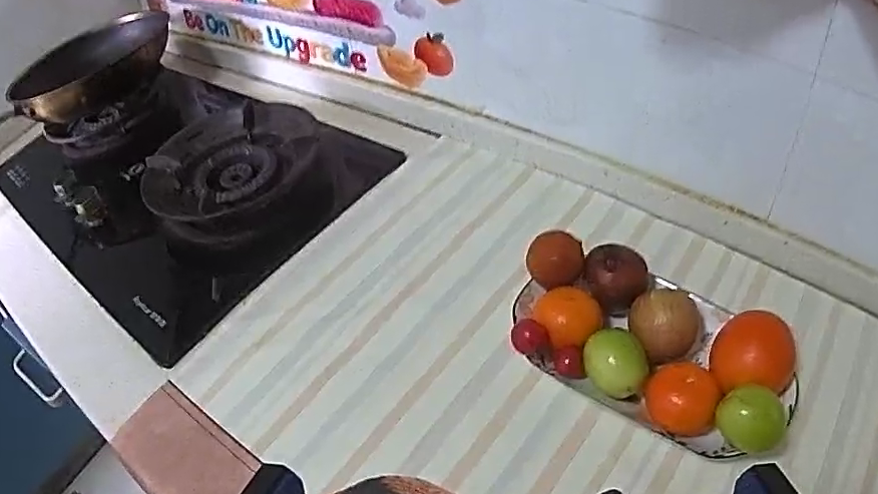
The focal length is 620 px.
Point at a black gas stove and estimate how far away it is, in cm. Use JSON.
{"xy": [168, 199], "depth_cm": 67.3}
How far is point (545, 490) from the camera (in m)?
0.488
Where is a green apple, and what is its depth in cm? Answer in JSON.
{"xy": [613, 358], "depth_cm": 50.7}
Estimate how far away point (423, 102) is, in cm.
79.2
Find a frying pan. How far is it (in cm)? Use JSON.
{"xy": [90, 59], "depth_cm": 84.6}
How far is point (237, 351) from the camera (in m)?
0.574
